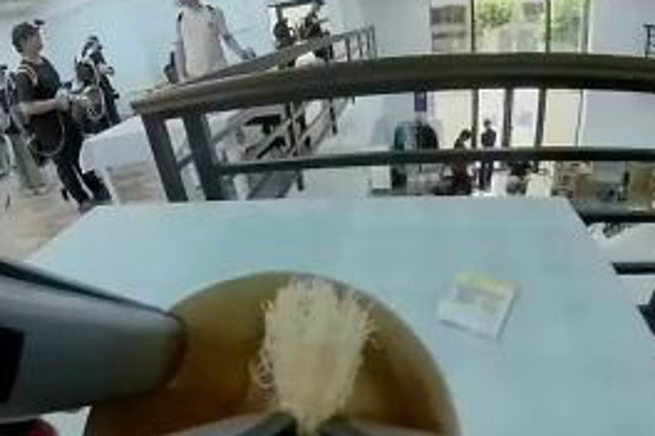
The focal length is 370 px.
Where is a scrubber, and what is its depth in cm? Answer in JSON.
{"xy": [311, 325], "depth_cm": 10.8}
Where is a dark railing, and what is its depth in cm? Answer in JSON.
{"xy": [584, 78], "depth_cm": 67.1}
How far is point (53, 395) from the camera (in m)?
0.09
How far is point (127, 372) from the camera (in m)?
0.10
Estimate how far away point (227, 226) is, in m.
0.77
